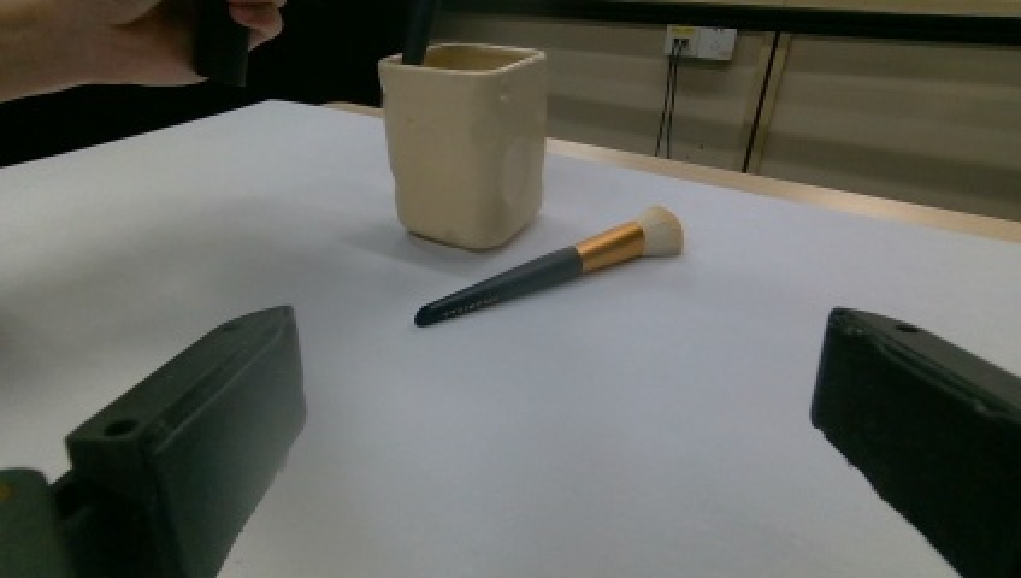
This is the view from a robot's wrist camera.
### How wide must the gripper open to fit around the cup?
9.7 centimetres

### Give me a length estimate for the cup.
13.6 centimetres

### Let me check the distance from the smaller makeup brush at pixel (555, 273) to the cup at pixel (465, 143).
8.7 centimetres

